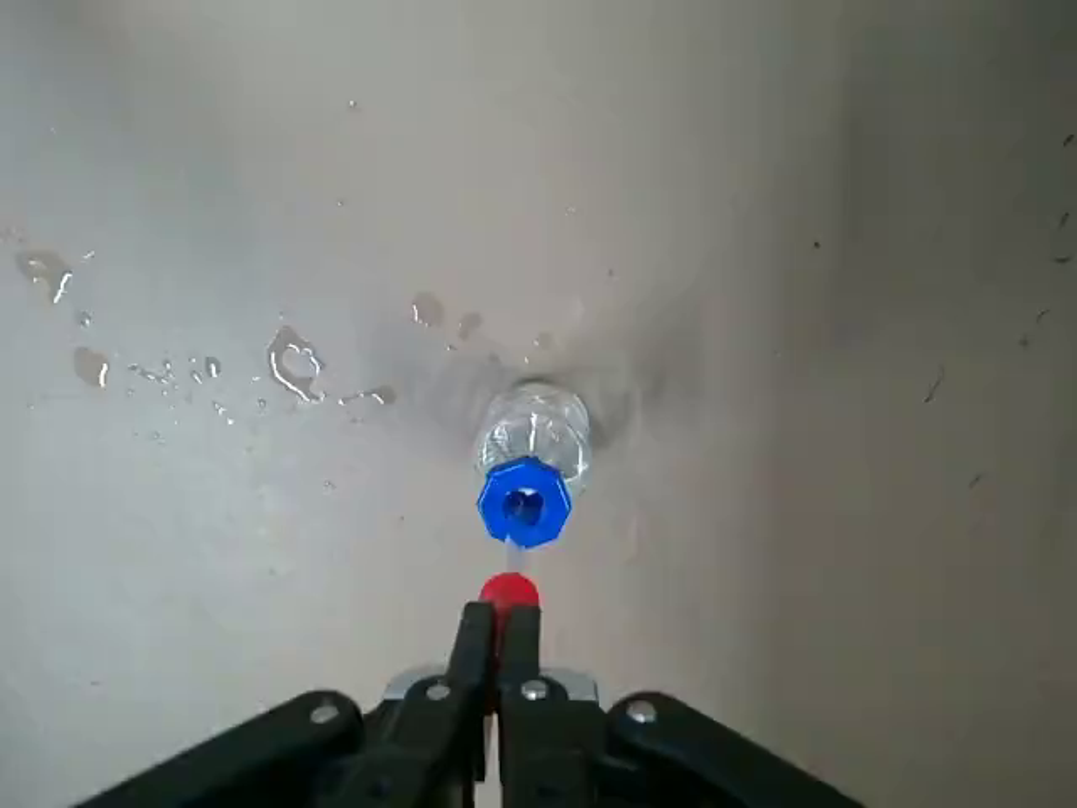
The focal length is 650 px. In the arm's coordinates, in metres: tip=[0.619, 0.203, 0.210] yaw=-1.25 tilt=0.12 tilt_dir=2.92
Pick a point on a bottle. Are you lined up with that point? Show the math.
Bottle: at (532, 446)
Going straight down, the gripper lands at: (534, 495)
Gap right in the picture ≈ -0.002 m
Gap up in the picture ≈ 0.012 m
Picture right, in the arm's axes = (cos(yaw), sin(yaw)) = (cos(-1.25), sin(-1.25)) = (0.315, -0.949)
Picture up, in the arm's axes = (-sin(yaw), cos(yaw)) = (0.949, 0.315)
Move = gap right × picture right + gap up × picture up = -0.002 × (0.315, -0.949) + 0.012 × (0.949, 0.315) = (0.011, 0.006) m
Target = tip + move = (0.619, 0.203) + (0.011, 0.006) = (0.630, 0.209) m
Distance to move = √(0.011² + 0.006²) = 0.013 m
Lined up (within 0.02 m)? 0.013 < 0.02, so yes
